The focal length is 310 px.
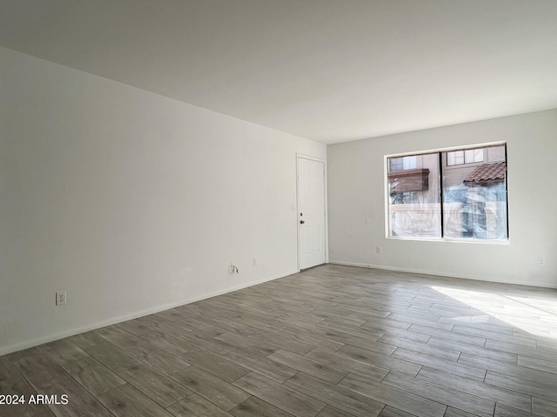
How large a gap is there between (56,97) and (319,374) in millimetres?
3363

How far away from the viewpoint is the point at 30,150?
2.80 meters

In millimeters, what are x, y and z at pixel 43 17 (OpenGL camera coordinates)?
(-1685, 1373, -2250)

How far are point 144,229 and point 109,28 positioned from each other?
2048 millimetres

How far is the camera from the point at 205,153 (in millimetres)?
4335

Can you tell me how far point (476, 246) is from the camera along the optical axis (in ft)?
16.9

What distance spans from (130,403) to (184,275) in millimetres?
2128

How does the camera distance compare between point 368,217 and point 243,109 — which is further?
point 368,217

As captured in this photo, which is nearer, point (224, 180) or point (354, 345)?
point (354, 345)

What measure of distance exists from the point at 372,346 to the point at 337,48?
8.52 ft

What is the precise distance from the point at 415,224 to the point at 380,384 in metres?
4.35

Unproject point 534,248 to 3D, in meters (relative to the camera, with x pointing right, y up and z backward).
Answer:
(3.82, -0.60, -4.70)

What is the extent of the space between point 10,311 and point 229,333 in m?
1.87

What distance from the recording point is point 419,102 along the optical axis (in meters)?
4.12

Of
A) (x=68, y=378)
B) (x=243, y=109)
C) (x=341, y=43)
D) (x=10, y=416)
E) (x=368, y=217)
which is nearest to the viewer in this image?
(x=10, y=416)

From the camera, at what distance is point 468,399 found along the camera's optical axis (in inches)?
76.7

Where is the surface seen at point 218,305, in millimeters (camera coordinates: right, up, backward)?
(-753, -1223, -3964)

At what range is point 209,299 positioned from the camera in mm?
4249

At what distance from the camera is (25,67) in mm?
2796

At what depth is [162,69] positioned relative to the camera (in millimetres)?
3112

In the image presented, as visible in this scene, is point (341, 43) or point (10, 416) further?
point (341, 43)

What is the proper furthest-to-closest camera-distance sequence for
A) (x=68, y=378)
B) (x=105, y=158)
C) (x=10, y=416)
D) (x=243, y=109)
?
(x=243, y=109) > (x=105, y=158) > (x=68, y=378) > (x=10, y=416)

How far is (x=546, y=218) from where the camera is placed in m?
4.60
